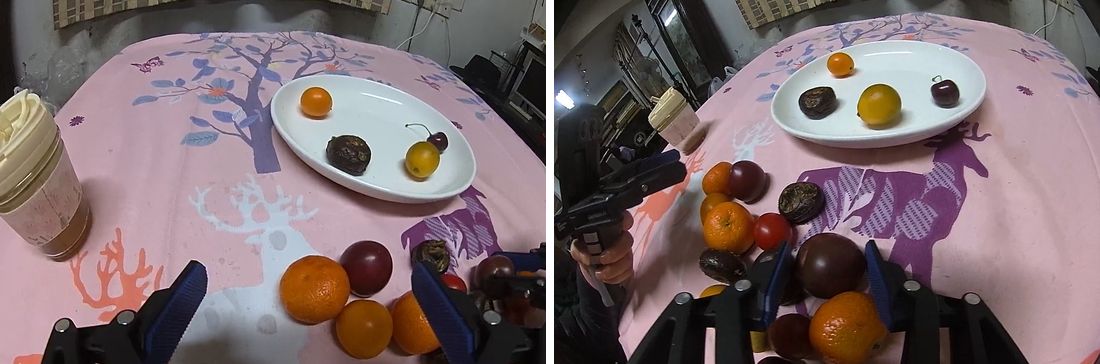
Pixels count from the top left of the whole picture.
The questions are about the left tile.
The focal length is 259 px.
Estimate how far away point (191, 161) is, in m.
0.234
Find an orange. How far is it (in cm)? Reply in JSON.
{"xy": [314, 289], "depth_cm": 14.1}
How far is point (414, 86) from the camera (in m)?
0.488
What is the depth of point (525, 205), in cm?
27.8
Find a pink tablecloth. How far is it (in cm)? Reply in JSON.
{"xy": [152, 177], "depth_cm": 21.0}
